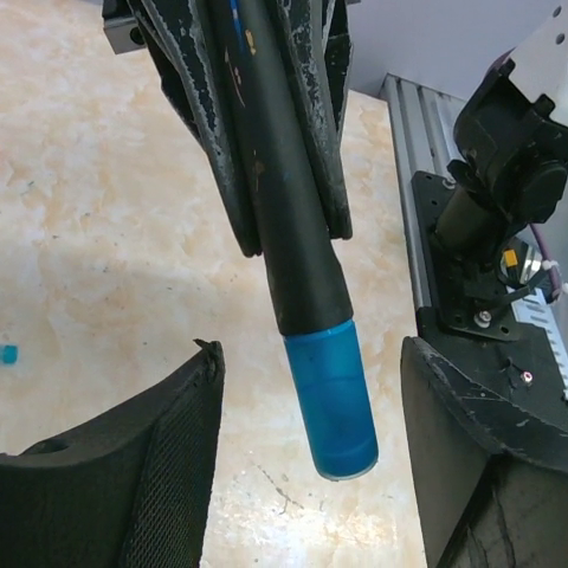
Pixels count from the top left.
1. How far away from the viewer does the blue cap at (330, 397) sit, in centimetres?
Roughly 10.4 cm from the viewpoint.
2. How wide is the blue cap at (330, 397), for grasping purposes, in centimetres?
Around 1.4 cm across.
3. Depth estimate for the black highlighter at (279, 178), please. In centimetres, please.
The black highlighter at (279, 178) sits about 10.4 cm away.
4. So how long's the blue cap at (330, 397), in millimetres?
Around 32 mm, longest side.
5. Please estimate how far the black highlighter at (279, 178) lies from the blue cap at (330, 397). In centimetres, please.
4.6 cm or so.
